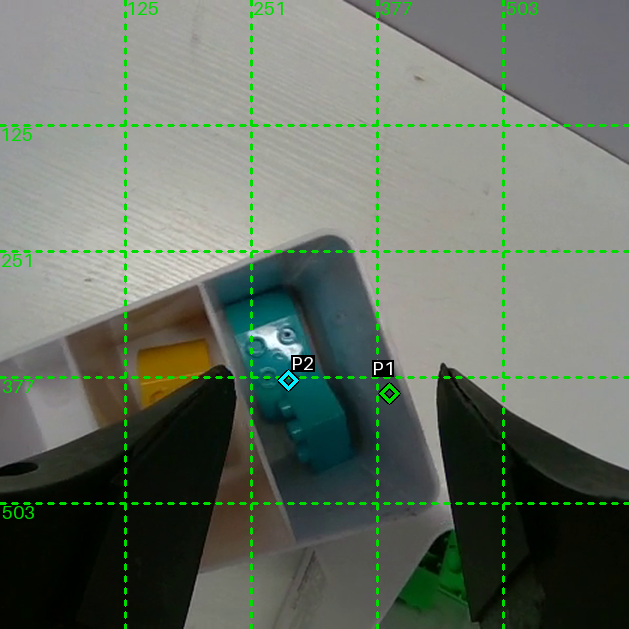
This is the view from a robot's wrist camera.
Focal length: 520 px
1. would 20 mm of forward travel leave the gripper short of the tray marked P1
No
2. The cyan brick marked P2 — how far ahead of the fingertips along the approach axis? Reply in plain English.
About 22 mm along the axis.
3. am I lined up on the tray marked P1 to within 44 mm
Yes
